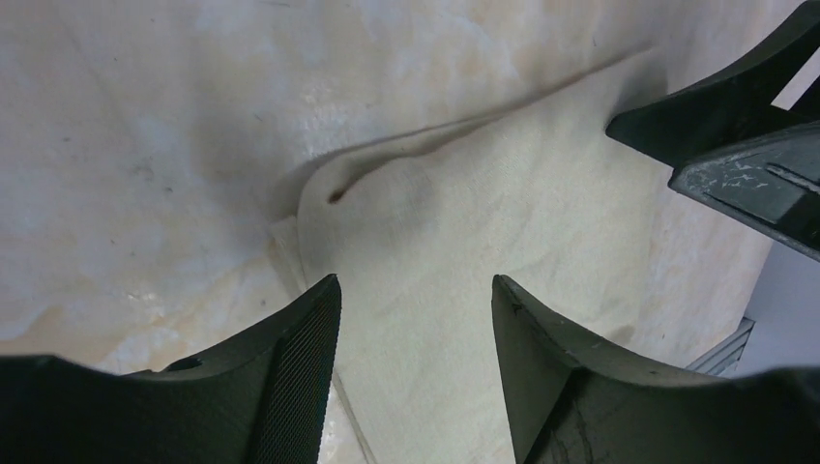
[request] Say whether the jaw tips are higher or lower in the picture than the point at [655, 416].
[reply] higher
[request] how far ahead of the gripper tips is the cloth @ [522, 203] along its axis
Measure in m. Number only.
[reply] 0.083
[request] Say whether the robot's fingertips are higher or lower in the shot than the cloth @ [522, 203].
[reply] lower
